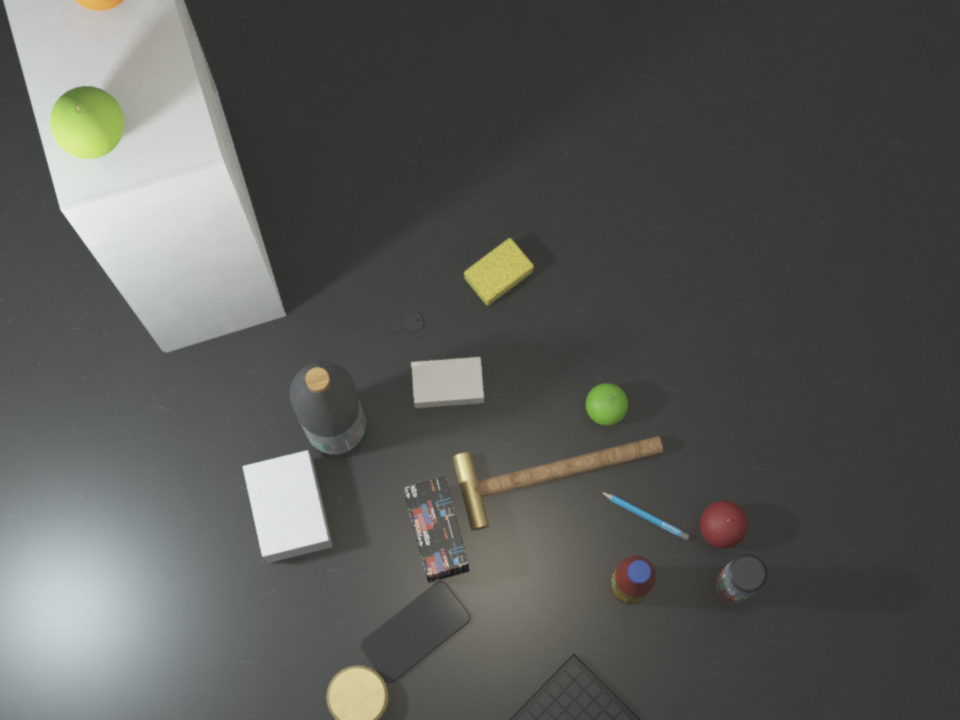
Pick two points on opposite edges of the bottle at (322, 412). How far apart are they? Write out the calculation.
Real size ≈ 8.5 cm
Edge pixels: (299, 420), (359, 400)
Apparent size = √((359 - 299)² + (420 - 400)²) = 63 px
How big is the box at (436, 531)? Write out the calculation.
Real size ≈ 13.7 cm
Edge pixels: (423, 482), (449, 576)
Apparent size = √((449 - 423)² + (576 - 482)²) = 98 px
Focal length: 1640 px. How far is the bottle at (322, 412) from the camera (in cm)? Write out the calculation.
Distance = focal length × real size / apparent size = 1640 × 8.5 / 63 = 221.3 cm
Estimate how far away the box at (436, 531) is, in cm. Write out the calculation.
Distance = focal length × real size / apparent size = 1640 × 13.7 / 98 = 229.3 cm
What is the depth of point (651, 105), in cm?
254.4
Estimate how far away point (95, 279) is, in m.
2.472
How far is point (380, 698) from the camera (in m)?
2.281
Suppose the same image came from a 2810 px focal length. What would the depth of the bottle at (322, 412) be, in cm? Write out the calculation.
Distance = focal length × real size / apparent size = 2810 × 8.5 / 63 = 379.1 cm
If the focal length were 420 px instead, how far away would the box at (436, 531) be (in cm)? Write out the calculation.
Distance = focal length × real size / apparent size = 420 × 13.7 / 98 = 58.7 cm
